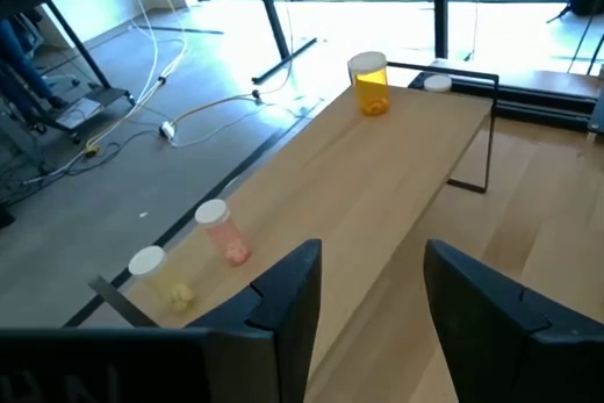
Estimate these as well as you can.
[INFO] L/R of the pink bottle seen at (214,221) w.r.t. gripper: Left.
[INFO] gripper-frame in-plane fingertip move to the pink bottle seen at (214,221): Left by 11 cm; down by 7 cm.
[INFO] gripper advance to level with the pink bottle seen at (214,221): 18 cm.
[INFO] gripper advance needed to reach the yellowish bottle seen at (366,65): 37 cm.
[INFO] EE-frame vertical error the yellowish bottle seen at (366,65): Up by 5 cm.
